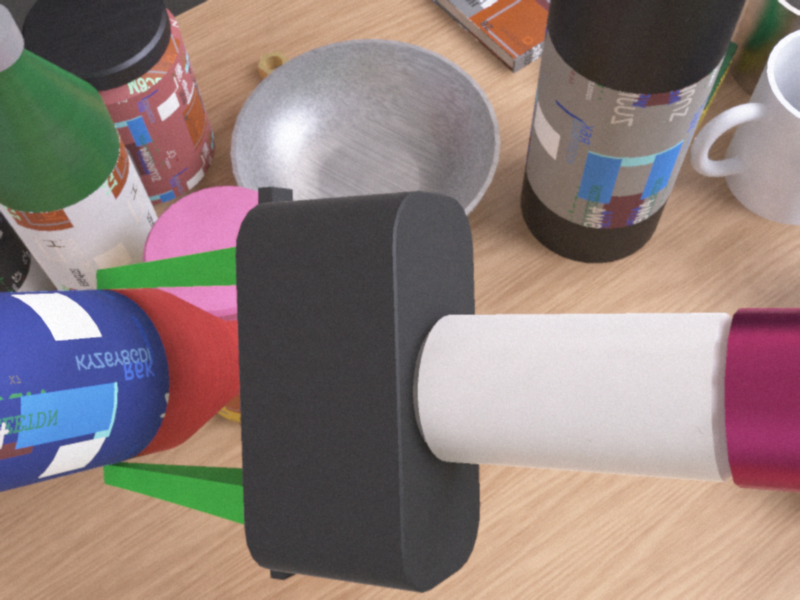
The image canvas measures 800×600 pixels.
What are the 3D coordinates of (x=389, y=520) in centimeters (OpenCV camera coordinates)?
(-0.3, 5.7, 24.0)

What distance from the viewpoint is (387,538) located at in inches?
9.46

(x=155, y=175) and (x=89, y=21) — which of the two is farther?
(x=155, y=175)

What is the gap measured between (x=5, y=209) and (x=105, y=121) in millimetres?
66

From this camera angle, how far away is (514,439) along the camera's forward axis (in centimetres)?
23.1

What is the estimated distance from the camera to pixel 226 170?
2.007ft

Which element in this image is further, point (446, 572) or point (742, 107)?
point (742, 107)

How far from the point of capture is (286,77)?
598 millimetres

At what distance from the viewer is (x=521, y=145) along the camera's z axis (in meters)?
0.615

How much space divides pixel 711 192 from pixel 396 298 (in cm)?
41.3

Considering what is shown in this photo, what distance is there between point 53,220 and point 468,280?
0.849ft

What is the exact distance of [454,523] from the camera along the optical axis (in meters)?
0.265

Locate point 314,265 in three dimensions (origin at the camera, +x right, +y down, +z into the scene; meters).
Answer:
(-0.023, -0.009, 0.248)

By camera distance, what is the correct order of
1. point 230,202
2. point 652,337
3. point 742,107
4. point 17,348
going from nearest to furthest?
point 652,337, point 17,348, point 230,202, point 742,107

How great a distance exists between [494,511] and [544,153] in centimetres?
19.7

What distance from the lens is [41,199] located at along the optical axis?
435 mm

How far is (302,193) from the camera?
0.595m
